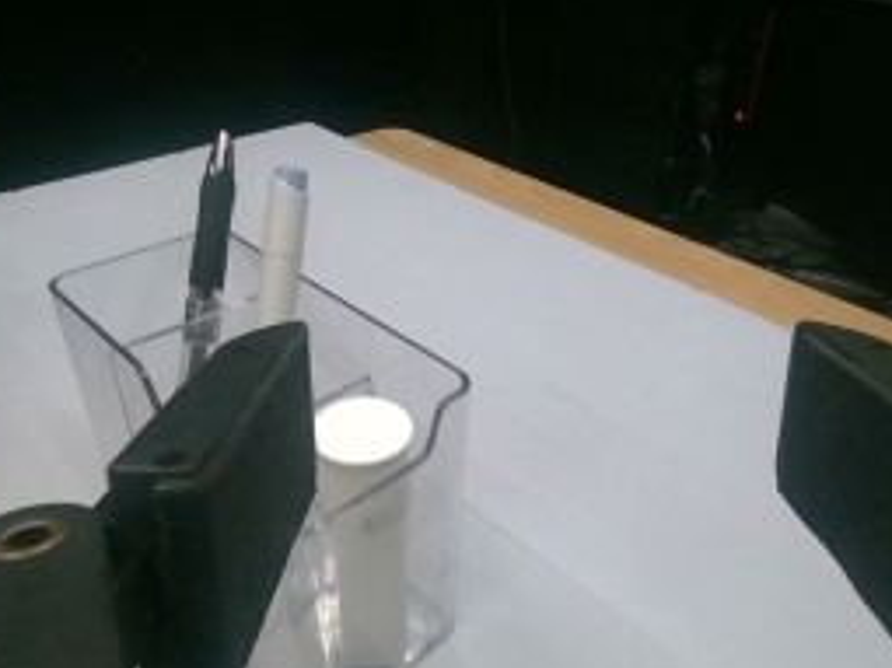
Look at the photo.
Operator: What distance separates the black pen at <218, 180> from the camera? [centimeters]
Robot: 26.0
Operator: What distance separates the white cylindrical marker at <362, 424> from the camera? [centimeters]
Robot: 20.1
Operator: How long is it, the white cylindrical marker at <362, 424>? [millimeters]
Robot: 77
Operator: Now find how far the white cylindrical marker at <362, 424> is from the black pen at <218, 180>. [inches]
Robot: 4.4
